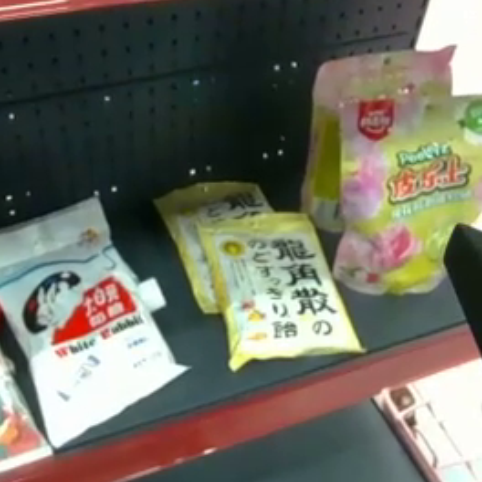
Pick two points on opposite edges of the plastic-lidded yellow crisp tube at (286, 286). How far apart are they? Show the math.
Actual span ~ 12.5 cm
Opposite edges: (218, 302), (331, 277)
Apparent span = sqrt((331 - 218)**2 + (302 - 277)**2) = 116 px
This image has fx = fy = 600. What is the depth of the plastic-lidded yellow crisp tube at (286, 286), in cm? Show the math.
Depth = focal length * actual span / apparent span = 600 * 12.5 / 116 = 64.7 cm
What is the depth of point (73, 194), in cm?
69.0
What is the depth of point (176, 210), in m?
0.71
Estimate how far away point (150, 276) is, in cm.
65.1
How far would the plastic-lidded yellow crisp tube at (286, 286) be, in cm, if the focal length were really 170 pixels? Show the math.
Depth = focal length * actual span / apparent span = 170 * 12.5 / 116 = 18.3 cm
